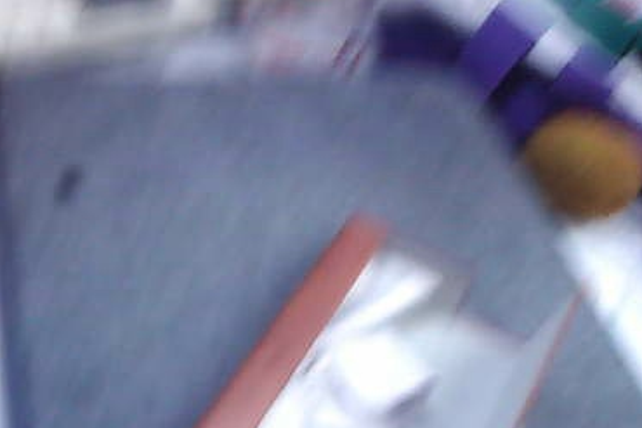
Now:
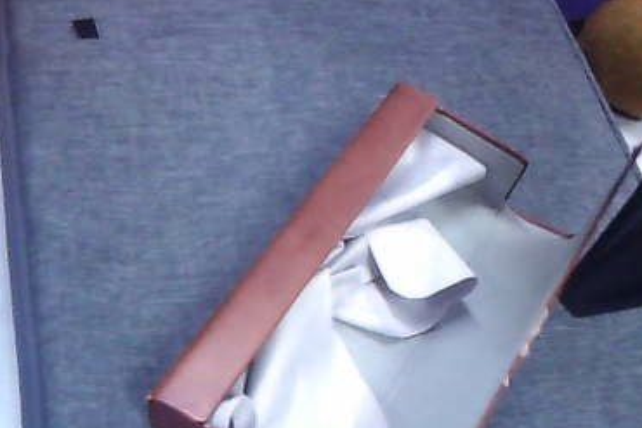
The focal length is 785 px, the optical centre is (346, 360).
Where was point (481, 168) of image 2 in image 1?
[436, 280]
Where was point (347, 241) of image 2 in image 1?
[314, 355]
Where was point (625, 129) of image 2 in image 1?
[572, 233]
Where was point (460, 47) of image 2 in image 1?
[412, 173]
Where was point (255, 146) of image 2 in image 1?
[229, 273]
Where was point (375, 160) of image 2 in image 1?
[335, 281]
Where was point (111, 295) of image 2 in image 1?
[99, 418]
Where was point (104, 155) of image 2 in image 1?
[91, 290]
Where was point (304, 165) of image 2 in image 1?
[274, 287]
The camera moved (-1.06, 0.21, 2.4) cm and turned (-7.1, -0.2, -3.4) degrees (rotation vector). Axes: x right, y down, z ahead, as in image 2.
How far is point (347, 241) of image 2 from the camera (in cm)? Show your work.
Match in image 1: (314, 355)
Lens distortion: small
Corrected for the turn = (314, 355) rotated by (7.1, 0.2, 3.4) degrees = (320, 255)
Disparity in x = 320 - 347 = -27 px
Pixels from centre = 320 - 346 = -26 px
Depth = (focal length * move right - pixels from centre * move ahead) / disparity = (785 * (-1.06) - (-26) * 2.4) / (-27) = (-832.1 - (-62.4)) / (-27) = -769.7 / (-27) = 28.5 cm
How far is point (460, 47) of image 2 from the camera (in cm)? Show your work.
Match in image 1: (412, 173)
Lens distortion: small
Corrected for the turn = (412, 173) rotated by (7.1, 0.2, 3.4) degrees = (432, 71)
Disparity in x = 432 - 460 = -28 px
Pixels from centre = 432 - 346 = 86 px
Depth = (focal length * move right - pixels from centre * move ahead) / disparity = (785 * (-1.06) - 86 * 2.4) / (-28) = (-832.1 - 206.4) / (-28) = -1038.5 / (-28) = 37.1 cm
